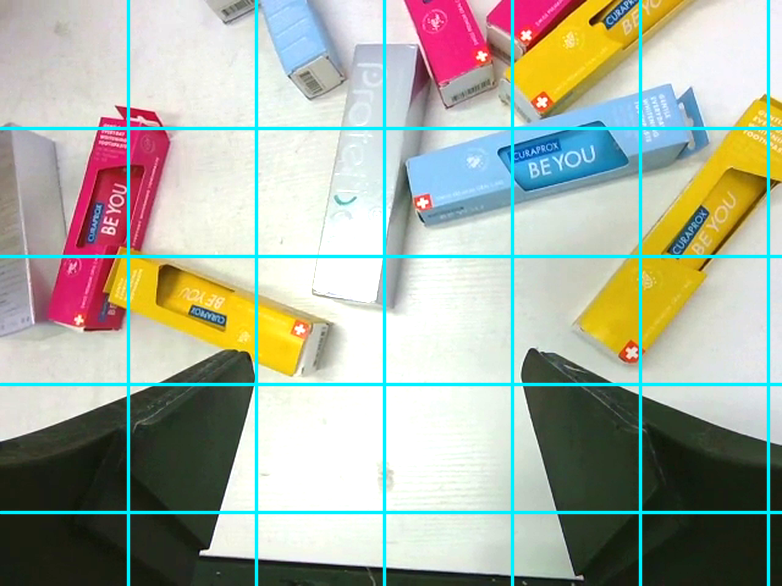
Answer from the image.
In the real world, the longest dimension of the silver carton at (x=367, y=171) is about 168 millimeters.
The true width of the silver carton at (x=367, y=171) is 47 millimeters.
